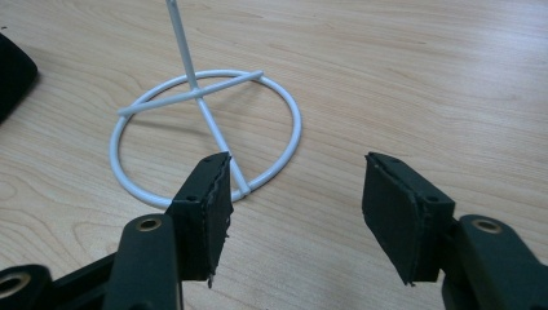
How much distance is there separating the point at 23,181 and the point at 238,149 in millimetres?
140

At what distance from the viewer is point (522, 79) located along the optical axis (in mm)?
226

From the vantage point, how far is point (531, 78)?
22.6 centimetres

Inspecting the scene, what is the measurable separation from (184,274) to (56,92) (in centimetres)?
25.1

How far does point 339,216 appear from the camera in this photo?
156mm

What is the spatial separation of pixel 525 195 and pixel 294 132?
13.9 cm

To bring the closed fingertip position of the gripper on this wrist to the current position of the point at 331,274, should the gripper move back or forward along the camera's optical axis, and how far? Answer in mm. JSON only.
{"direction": "forward", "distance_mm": 24}

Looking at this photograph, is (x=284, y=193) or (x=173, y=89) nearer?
(x=284, y=193)

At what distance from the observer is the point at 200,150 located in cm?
19.2

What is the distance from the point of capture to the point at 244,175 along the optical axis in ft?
0.580

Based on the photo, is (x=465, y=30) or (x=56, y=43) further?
(x=56, y=43)

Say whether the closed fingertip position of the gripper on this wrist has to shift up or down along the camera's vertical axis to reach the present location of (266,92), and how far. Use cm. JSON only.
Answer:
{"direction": "up", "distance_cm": 5.7}

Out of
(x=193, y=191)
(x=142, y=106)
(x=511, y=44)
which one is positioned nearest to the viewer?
(x=193, y=191)

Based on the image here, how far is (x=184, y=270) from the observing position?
0.241ft

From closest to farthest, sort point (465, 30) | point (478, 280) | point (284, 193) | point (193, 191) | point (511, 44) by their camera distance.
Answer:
1. point (478, 280)
2. point (193, 191)
3. point (284, 193)
4. point (511, 44)
5. point (465, 30)

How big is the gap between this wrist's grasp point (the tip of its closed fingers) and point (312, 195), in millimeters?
57

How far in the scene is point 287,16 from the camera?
318 mm

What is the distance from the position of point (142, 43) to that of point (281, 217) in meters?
0.248

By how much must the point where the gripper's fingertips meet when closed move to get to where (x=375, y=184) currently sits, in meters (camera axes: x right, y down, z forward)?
(0.025, 0.003, -0.020)

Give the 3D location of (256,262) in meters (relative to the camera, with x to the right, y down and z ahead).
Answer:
(-0.009, 0.055, 0.141)

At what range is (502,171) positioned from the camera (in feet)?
0.557

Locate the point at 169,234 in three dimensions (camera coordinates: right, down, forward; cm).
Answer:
(-2.3, 1.8, 6.3)

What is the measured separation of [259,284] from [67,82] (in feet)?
0.820

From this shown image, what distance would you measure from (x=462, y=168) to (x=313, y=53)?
16.0 centimetres

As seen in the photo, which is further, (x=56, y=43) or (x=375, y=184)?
(x=56, y=43)

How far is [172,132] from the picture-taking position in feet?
0.670

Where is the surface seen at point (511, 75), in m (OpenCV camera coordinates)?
(0.196, -0.065, 0.230)
